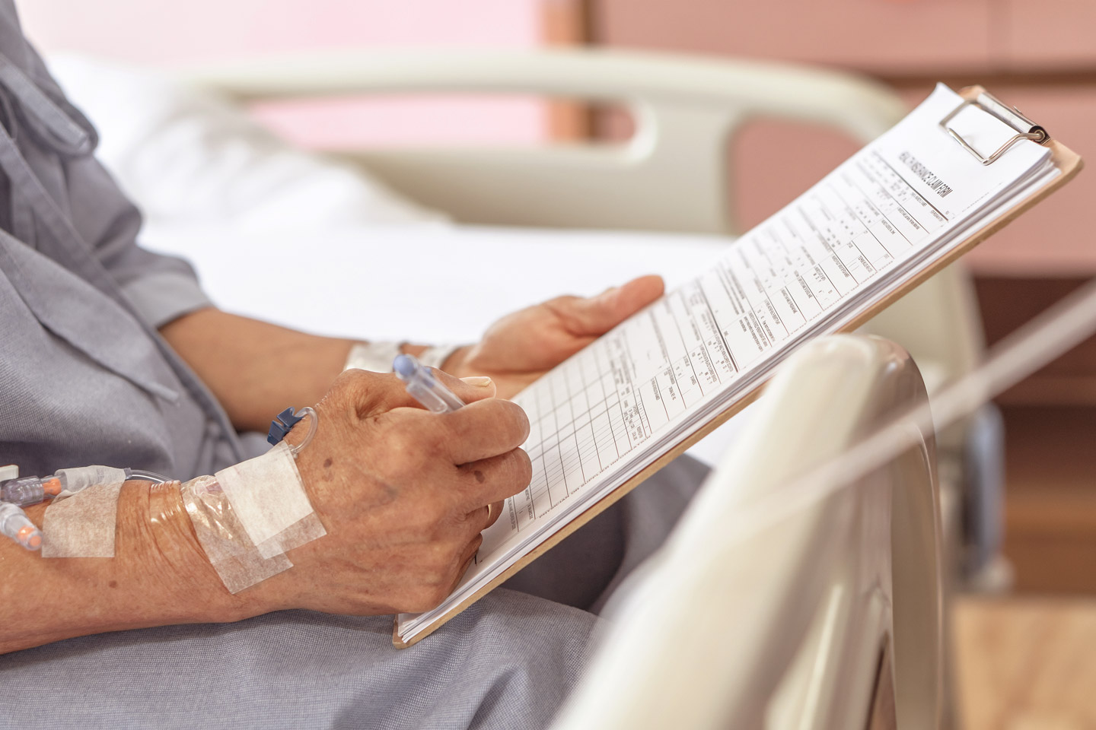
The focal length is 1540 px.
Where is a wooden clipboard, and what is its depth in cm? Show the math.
Location: (886, 300)
Opposite edges: (393, 645), (1056, 141)
Size in the image = √((1056 - 393)² + (645 - 141)²) = 833 px
Real size ≈ 30.7 cm
Depth = focal length · real size / size in the image = 1540 · 30.7 / 833 = 56.8 cm
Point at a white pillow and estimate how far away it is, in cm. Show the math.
Location: (216, 159)
Opposite edges: (52, 70), (443, 218)
Size in the image = √((443 - 52)² + (218 - 70)²) = 418 px
Real size ≈ 36.4 cm
Depth = focal length · real size / size in the image = 1540 · 36.4 / 418 = 134.1 cm
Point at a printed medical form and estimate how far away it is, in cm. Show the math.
Location: (747, 318)
Opposite edges: (400, 620), (1005, 125)
Size in the image = √((1005 - 400)² + (620 - 125)²) = 782 px
Real size ≈ 30.6 cm
Depth = focal length · real size / size in the image = 1540 · 30.6 / 782 = 60.3 cm
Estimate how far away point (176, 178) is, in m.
1.336
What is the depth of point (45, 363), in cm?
64.3
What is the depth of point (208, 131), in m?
1.337
